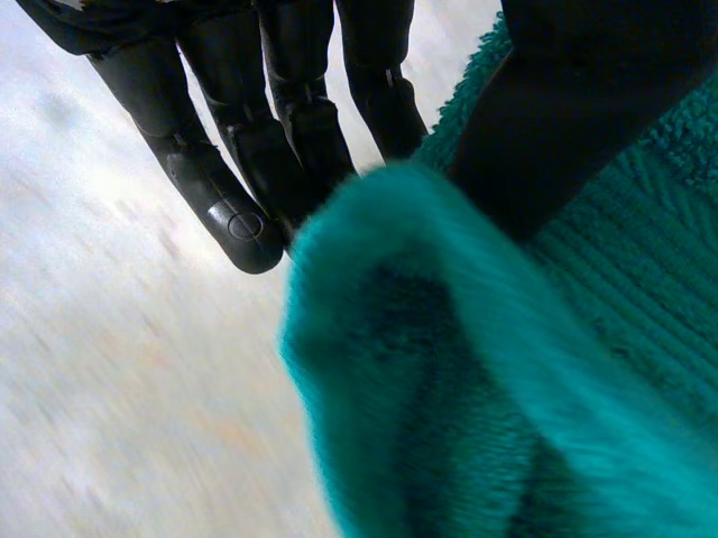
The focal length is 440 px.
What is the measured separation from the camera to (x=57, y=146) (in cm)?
66.6

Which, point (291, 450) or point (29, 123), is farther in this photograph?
point (29, 123)

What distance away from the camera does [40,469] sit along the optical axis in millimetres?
524

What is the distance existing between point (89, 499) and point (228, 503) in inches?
6.68

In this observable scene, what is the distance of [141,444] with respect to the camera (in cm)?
51.8

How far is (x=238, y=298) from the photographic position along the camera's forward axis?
0.56 metres

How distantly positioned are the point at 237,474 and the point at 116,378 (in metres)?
0.20

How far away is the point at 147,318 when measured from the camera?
0.57 meters

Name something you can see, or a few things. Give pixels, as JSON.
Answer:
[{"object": "teal fleece cloth", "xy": [539, 371]}]

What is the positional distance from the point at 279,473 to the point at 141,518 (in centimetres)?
16.5

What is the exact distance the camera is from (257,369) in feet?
1.74

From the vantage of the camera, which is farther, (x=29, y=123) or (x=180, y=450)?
(x=29, y=123)

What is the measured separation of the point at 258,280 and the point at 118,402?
22.8 centimetres

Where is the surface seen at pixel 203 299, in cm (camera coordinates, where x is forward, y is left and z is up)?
(57.1, 20.3, -3.5)

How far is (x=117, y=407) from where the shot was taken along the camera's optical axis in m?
0.54

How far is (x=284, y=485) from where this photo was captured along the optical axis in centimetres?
47.7

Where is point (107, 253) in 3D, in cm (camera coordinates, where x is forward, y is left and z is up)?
(61.1, 35.3, 2.6)
